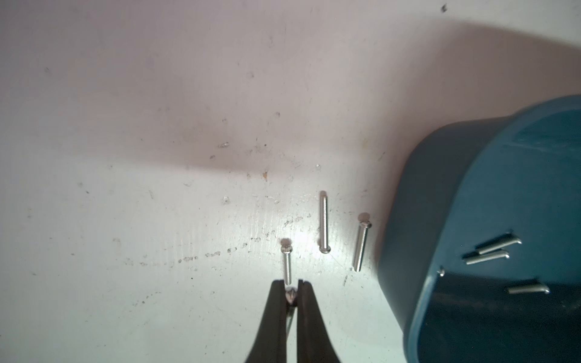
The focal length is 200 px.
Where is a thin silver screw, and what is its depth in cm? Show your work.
Position in the image: (364, 224)
Edge pixels: (354, 268), (366, 220)
Span in pixels = sqrt((366 - 354)^2 + (268 - 220)^2) = 49 px
Actual span ≈ 4.1 cm
Depth = focal length * actual span / span in pixels = 200 * 4.1 / 49 = 16.7 cm
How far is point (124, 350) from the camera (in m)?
0.181
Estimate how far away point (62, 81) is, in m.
0.131
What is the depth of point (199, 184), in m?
0.151
